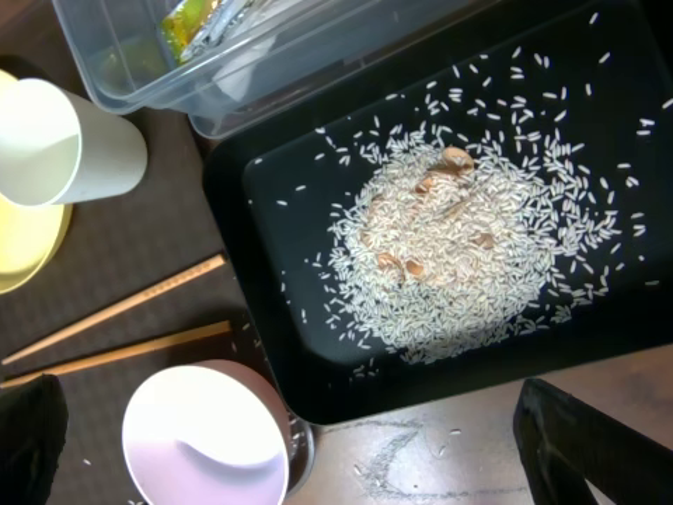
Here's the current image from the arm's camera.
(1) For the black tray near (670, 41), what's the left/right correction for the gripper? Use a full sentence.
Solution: The lateral shift required before the jaws line up with the black tray is 19.8 cm to the right.
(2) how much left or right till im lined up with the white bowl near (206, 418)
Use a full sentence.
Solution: The arm's lateral step to align the jaws with the white bowl is 5.9 cm to the left.
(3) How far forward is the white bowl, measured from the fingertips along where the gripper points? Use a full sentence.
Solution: To be level with the white bowl, the gripper must still advance 18.4 cm.
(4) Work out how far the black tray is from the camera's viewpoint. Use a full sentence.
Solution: Seen from the camera, the black tray lies at a depth of 23.3 cm.
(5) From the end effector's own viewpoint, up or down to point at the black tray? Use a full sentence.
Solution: Pointing the TCP at the black tray means moving it in the image up.
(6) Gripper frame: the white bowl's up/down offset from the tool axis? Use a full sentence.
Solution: The vertical component of the white bowl's offset from the gripper axis, in the wrist image, is 18.4 cm down.
